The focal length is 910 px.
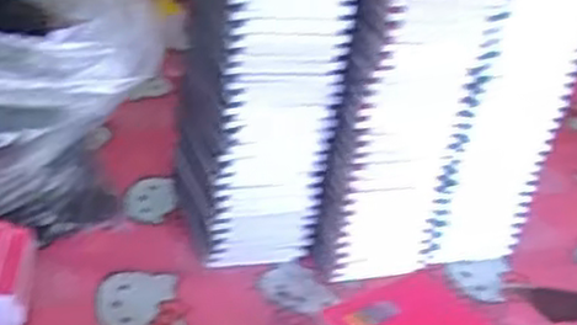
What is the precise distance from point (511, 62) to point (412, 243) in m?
0.181

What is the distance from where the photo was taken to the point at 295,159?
76.0 centimetres

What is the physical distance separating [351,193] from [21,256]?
26.5cm

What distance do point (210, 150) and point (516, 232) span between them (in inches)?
11.92

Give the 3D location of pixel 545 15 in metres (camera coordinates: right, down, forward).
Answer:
(0.195, -0.112, 0.716)

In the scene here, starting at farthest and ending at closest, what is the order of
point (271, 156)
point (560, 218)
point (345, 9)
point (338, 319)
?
1. point (560, 218)
2. point (271, 156)
3. point (345, 9)
4. point (338, 319)

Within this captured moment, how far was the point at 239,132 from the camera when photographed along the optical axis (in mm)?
716

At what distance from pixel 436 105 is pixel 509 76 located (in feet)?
0.226

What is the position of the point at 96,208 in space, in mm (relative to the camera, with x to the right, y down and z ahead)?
(-174, 42, 813)

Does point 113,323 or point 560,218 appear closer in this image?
point 113,323

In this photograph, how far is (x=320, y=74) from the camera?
2.340 ft

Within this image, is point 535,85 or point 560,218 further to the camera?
point 560,218

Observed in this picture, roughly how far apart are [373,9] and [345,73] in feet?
0.213

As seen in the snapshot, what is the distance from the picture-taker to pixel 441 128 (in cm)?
73.5

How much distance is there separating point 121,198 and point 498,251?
356mm

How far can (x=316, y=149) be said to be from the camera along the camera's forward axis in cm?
75.8

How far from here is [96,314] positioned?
0.703 metres

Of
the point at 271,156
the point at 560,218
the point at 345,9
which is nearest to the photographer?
the point at 345,9

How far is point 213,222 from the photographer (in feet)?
2.494

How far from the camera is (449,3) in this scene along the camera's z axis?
0.664 meters

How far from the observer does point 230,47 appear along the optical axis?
66.6 cm

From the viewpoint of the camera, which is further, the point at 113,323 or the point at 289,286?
the point at 289,286

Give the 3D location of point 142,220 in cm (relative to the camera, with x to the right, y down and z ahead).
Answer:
(-13.4, 5.3, 82.1)
